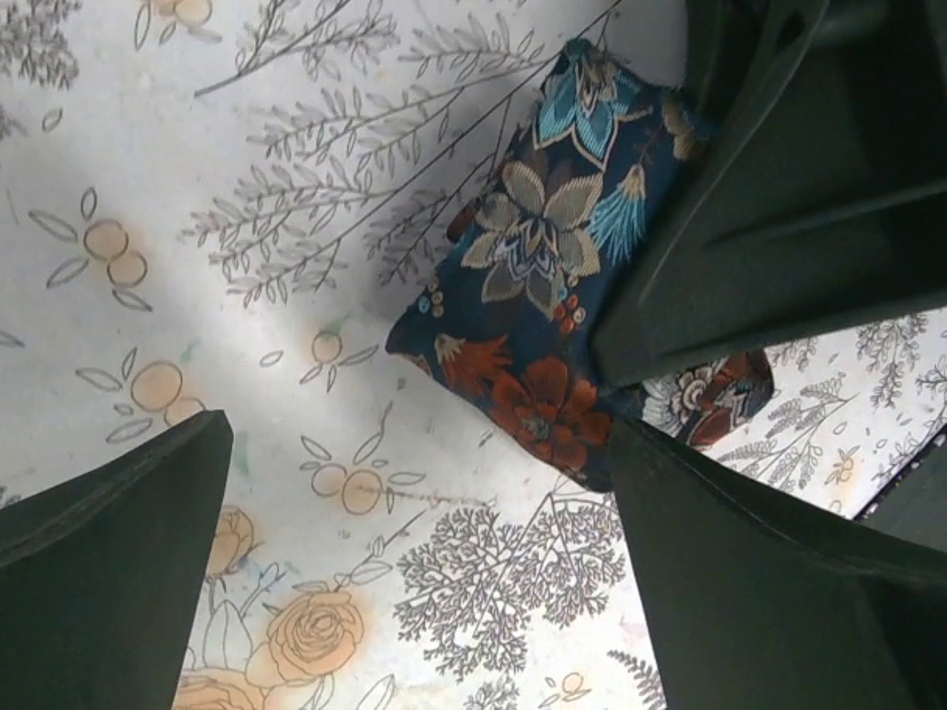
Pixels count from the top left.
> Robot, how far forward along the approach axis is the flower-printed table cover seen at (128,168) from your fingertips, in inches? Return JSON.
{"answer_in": 2.0}
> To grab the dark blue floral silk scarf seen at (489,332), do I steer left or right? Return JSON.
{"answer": "right"}
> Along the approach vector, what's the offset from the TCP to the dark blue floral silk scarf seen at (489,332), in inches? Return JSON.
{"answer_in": 0.7}
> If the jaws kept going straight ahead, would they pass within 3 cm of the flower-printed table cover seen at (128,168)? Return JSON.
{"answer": false}
